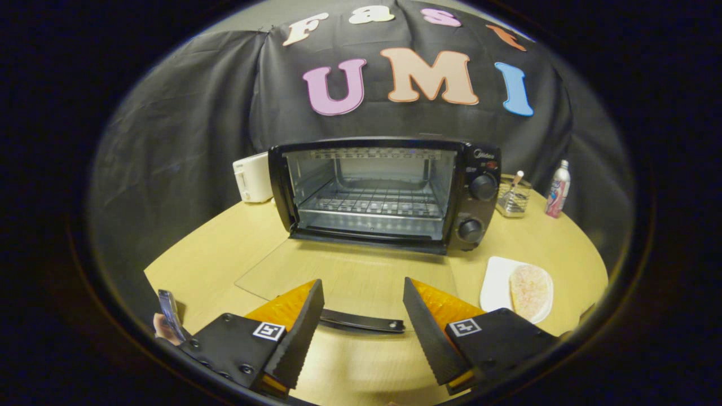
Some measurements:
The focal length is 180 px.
Prompt: Is the table seen at (225, 248) nearer to the point the photo was taken from than pixel (296, 138)?
Response: Yes.

Prompt: the toaster oven seen at (390, 192) further from lens than pixel (299, 241)
Response: Yes.

Prompt: Is pixel (298, 147) out past 0.1 m from the camera?
Response: Yes.

Prompt: I'd like to know the distance between the toaster oven seen at (390, 192) and the table seen at (225, 248). In m, please. Just the number.
Response: 0.436

Prompt: Give me the depth of pixel (485, 219). In m, please. Just the number.
Response: 0.245

